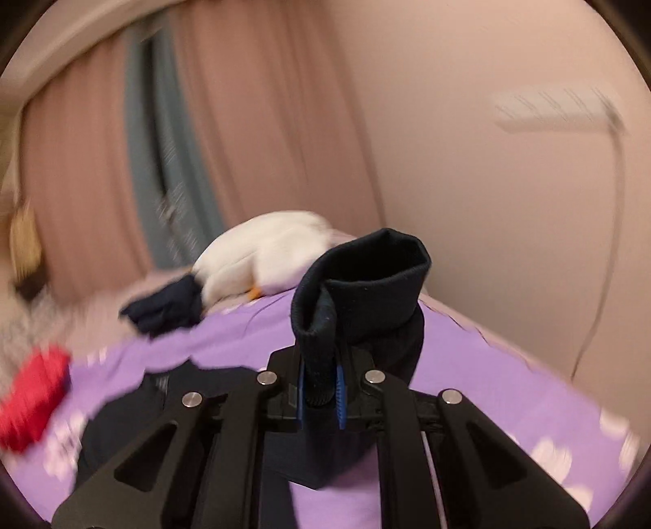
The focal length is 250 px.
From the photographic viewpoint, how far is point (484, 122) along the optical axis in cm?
58.4

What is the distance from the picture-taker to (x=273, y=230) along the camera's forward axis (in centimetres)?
78.2

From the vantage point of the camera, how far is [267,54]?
1.071 m

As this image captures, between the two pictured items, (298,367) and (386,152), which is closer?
(298,367)

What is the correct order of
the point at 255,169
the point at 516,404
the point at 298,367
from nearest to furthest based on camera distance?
1. the point at 298,367
2. the point at 516,404
3. the point at 255,169

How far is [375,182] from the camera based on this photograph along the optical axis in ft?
4.745

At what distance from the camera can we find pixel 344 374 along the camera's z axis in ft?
0.262

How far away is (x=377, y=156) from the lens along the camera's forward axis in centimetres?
130.2

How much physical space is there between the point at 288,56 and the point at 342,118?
535 mm

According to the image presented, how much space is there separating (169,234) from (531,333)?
1.774 metres

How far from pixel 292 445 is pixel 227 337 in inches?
16.63

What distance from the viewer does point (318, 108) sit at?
1.248 m

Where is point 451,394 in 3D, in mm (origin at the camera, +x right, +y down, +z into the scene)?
(40, 41, 63)

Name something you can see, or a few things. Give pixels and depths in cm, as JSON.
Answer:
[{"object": "wall", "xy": [487, 203], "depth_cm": 72.2}]

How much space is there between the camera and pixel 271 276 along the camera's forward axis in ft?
2.351

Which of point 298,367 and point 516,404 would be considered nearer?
point 298,367

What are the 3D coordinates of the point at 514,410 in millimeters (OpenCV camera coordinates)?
(283, 216, 240)

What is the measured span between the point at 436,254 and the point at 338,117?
94.9 centimetres
